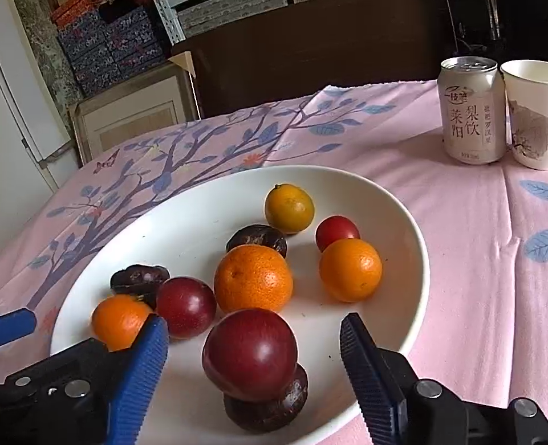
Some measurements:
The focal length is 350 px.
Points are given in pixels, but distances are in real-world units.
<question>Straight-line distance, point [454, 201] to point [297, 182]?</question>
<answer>Point [454, 201] and point [297, 182] sit about 13 centimetres from each other.</answer>
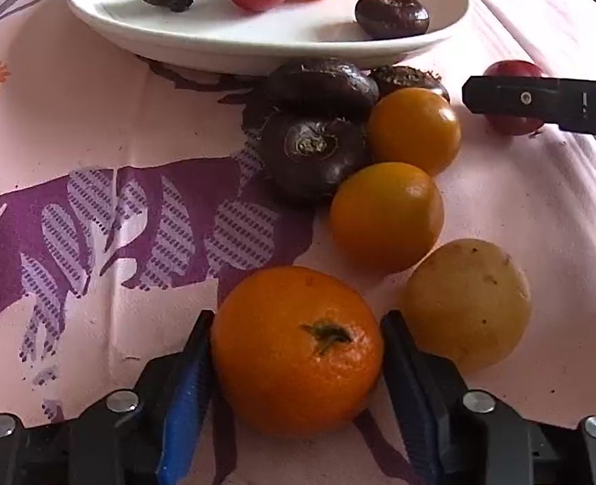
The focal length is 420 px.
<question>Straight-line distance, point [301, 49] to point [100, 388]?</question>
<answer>Point [301, 49] and point [100, 388] sit about 14 centimetres from each other.</answer>
